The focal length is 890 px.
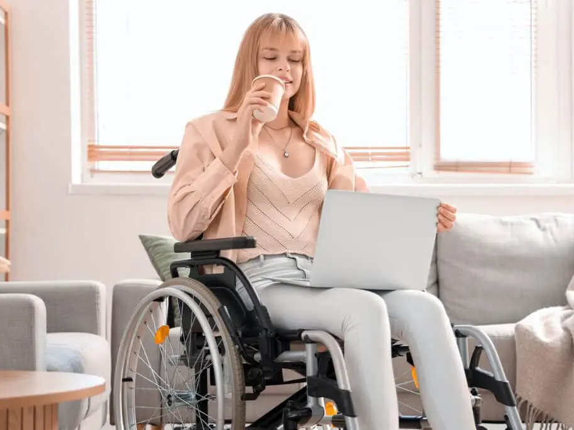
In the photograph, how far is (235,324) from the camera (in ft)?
6.09

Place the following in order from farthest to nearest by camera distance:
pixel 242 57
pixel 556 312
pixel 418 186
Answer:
1. pixel 418 186
2. pixel 556 312
3. pixel 242 57

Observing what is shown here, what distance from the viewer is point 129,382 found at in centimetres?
204

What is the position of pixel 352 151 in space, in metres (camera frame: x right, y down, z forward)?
(0.29, -0.28, 3.92)

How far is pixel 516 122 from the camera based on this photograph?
12.9ft

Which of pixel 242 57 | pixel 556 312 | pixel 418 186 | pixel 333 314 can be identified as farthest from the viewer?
pixel 418 186

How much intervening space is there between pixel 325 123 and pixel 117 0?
1067 mm

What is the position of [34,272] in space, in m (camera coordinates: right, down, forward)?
(-1.06, 0.24, 3.73)

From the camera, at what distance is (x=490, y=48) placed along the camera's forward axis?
3.92 metres

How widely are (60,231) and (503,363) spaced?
6.40 ft

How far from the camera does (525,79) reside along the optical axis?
3.92 meters

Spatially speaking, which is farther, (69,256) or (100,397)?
(69,256)

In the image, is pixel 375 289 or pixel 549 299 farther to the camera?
pixel 549 299

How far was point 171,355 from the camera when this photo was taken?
217 centimetres

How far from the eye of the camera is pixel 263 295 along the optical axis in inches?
74.3

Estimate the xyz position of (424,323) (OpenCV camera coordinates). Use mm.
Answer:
(273, 217, 1770)

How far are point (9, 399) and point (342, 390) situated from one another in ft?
1.89

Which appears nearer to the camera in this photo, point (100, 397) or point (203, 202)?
point (203, 202)

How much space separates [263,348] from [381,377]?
0.26m

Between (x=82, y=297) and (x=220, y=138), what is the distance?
936 mm

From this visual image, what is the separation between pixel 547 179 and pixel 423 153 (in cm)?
56

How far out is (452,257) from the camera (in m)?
3.19

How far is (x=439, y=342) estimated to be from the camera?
5.71 feet
